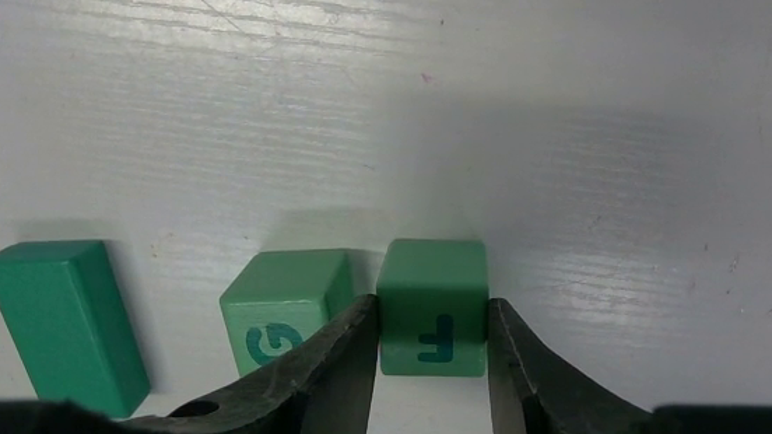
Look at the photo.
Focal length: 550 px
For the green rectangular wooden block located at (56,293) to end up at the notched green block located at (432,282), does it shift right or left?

right

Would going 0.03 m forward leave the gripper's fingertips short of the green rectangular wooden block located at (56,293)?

nope

